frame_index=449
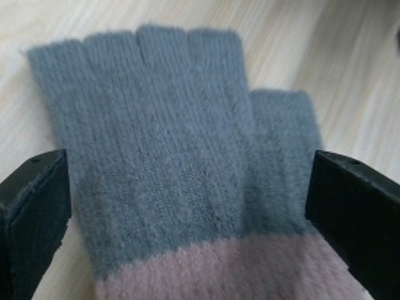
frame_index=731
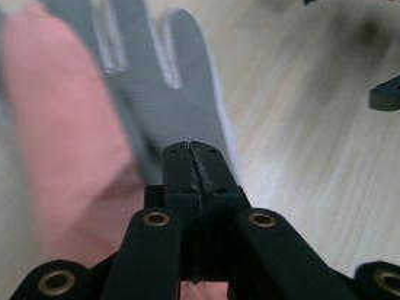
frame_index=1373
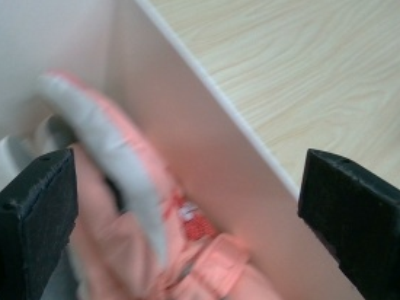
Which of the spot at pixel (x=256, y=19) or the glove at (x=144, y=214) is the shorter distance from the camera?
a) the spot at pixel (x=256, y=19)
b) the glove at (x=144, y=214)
b)
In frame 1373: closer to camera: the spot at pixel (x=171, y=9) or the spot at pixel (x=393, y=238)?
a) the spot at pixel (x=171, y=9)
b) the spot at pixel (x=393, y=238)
b)
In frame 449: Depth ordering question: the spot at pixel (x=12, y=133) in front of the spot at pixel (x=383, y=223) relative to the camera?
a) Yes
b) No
b)
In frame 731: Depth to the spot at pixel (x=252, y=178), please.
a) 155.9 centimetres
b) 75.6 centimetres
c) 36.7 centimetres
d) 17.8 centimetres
d)
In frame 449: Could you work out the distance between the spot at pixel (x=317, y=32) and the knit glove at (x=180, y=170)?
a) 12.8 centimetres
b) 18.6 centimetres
a)
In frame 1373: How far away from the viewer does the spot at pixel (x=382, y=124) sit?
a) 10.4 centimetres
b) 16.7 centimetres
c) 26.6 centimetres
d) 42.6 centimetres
d)
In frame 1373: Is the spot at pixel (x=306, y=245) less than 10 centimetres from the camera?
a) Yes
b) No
b)
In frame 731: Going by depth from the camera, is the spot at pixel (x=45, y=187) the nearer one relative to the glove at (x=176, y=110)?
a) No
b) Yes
b)
